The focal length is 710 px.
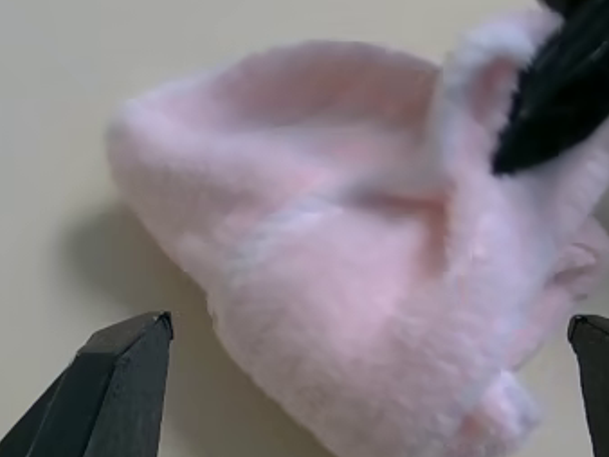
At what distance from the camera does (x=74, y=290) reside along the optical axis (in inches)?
10.99

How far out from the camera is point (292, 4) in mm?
360

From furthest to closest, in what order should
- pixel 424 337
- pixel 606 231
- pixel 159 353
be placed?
pixel 606 231
pixel 424 337
pixel 159 353

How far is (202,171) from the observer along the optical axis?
0.24 metres

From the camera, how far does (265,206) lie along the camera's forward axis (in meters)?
0.23

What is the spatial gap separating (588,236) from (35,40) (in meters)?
0.27

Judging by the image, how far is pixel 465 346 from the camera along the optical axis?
0.630ft

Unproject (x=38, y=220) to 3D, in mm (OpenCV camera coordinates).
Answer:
(-109, -3, 299)

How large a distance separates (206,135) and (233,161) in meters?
0.02

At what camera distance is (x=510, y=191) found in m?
0.21

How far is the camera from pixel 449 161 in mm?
214

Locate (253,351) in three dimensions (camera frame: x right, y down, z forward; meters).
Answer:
(-0.015, 0.037, 0.213)

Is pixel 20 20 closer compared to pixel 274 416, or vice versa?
pixel 274 416

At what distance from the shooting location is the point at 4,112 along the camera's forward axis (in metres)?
0.33

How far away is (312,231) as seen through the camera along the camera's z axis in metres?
0.22

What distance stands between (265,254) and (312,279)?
0.054ft

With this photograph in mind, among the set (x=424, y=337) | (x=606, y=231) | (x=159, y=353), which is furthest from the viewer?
(x=606, y=231)

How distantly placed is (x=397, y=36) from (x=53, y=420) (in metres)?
0.29

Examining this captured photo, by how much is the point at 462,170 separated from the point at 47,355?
16.5 centimetres

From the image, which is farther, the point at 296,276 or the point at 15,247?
the point at 15,247

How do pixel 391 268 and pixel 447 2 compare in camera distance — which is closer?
pixel 391 268

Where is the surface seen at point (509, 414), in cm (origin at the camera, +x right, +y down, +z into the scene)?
(5.7, 5.2, 19.1)
